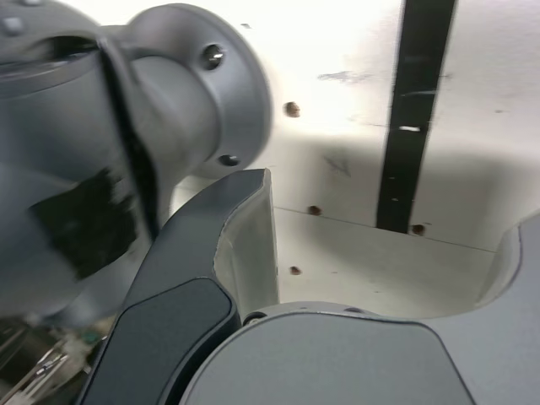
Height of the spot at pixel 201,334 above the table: 5.5 inches.
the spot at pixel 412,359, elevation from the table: 5.3 inches.
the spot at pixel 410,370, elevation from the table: 5.4 inches.
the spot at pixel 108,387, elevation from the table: 6.1 inches.
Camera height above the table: 6.6 inches.
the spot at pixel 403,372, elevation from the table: 5.4 inches.
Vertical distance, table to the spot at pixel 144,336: 5.7 inches.
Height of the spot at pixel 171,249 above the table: 4.8 inches.
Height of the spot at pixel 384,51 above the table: 0.0 inches.
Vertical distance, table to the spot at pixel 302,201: 0.0 inches.
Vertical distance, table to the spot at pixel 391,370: 5.4 inches.
